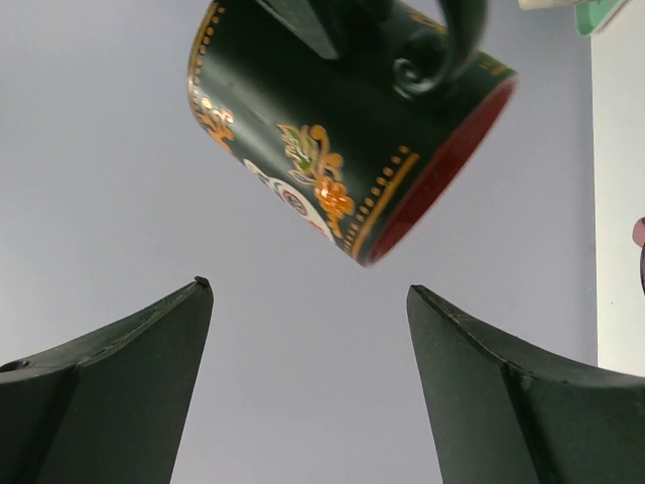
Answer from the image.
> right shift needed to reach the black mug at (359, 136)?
Yes
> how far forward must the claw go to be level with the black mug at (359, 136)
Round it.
About 3 cm, forward only.
